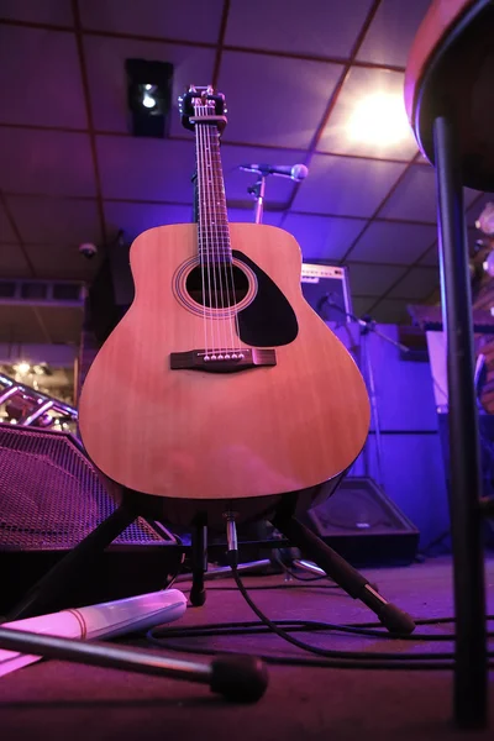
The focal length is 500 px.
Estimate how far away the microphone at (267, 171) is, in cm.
223.2
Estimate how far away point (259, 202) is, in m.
2.21
